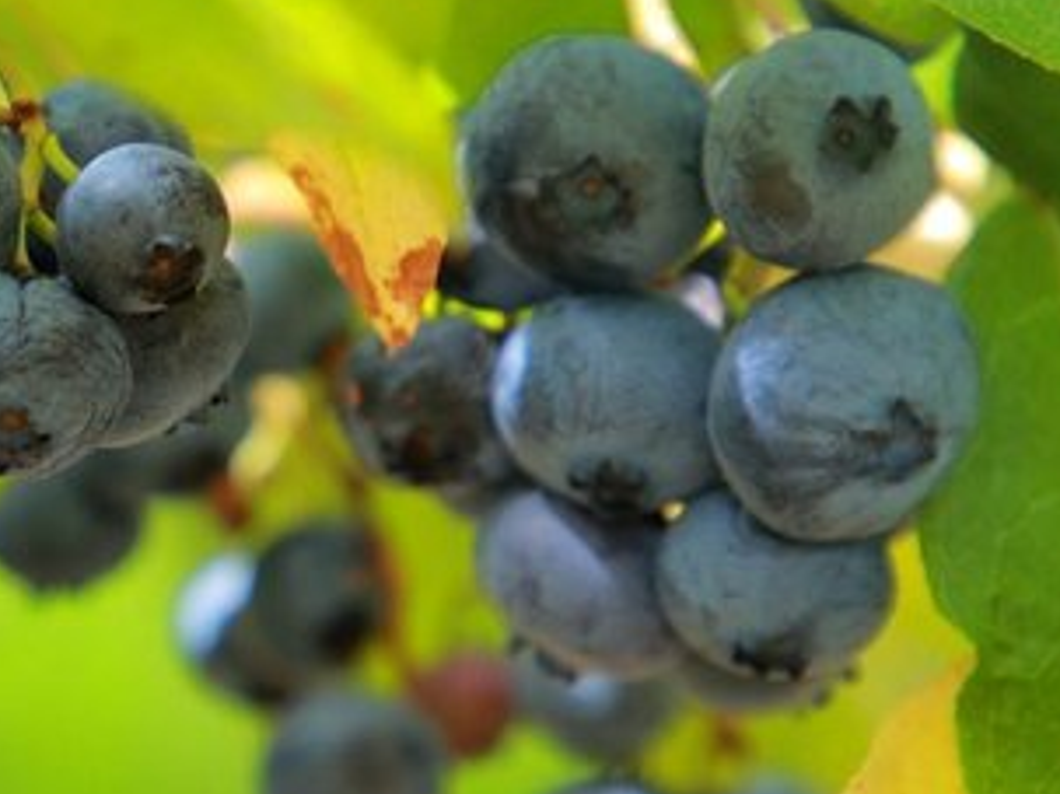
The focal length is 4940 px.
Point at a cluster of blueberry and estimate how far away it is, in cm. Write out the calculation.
Pixel: (666, 397)
Endpoints: (666, 669), (736, 68)
Size in the image = sqrt((736 - 666)^2 + (669 - 68)^2) = 605 px
Actual size ≈ 3.5 cm
Distance from the camera = focal length * actual size / size in the image = 4940 * 3.5 / 605 = 28.6 cm
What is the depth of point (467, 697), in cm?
37.2
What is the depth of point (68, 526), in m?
0.342
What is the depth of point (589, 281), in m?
0.291
